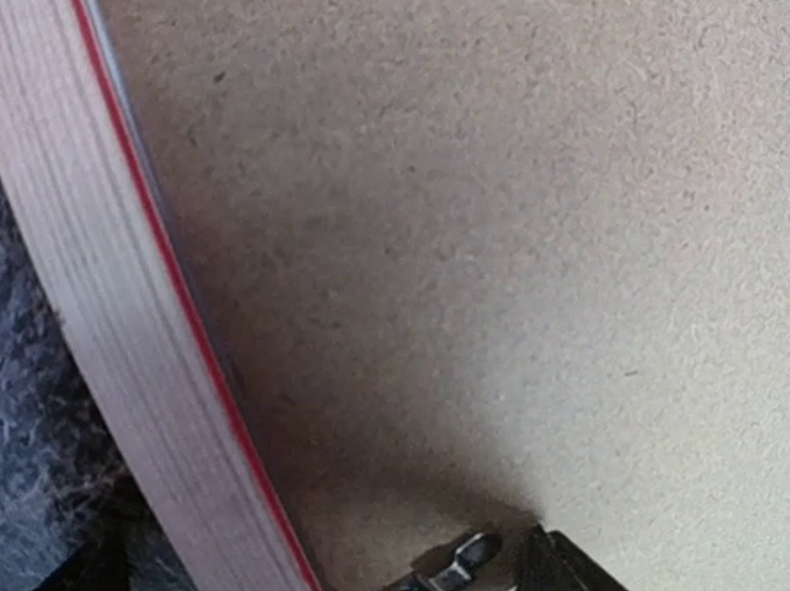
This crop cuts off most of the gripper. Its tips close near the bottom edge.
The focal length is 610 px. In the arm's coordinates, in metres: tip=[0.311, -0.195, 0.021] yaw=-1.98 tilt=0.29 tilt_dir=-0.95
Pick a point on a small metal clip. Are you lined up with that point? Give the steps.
Small metal clip: at (460, 559)
Going straight down, the gripper lands at: (323, 573)
Error right in the image ≈ 0.024 m
Error up in the image ≈ 0.000 m
Image right, in the arm's axes = (cos(yaw), sin(yaw)) = (cos(-1.98), sin(-1.98)) = (-0.398, -0.917)
Image up, in the arm's axes = (-sin(yaw), cos(yaw)) = (0.917, -0.398)
Move = error right × image right + error up × image up = 0.024 × (-0.398, -0.917) + 0.000 × (0.917, -0.398) = (-0.010, -0.022) m
Goal = tip + move = (0.311, -0.195) + (-0.010, -0.022) = (0.301, -0.217) m
Distance to move = √((-0.010)² + (-0.022)²) = 0.024 m
Lined up (within 0.02 m)? 0.024 ≥ 0.02, so no
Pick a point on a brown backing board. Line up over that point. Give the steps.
Brown backing board: at (515, 116)
Going straight down, the gripper lands at: (323, 573)
Error right in the image ≈ 0.027 m
Error up in the image ≈ 0.073 m
Image right, in the arm's axes = (cos(yaw), sin(yaw)) = (cos(-1.98), sin(-1.98)) = (-0.398, -0.917)
Image up, in the arm's axes = (-sin(yaw), cos(yaw)) = (0.917, -0.398)
Move = error right × image right + error up × image up = 0.027 × (-0.398, -0.917) + 0.073 × (0.917, -0.398) = (0.056, -0.054) m
Goal = tip + move = (0.311, -0.195) + (0.056, -0.054) = (0.367, -0.249) m
Distance to move = √(0.056² + (-0.054)²) = 0.078 m
Lined up before the move (within 0.02 m)? 0.078 ≥ 0.02, so no
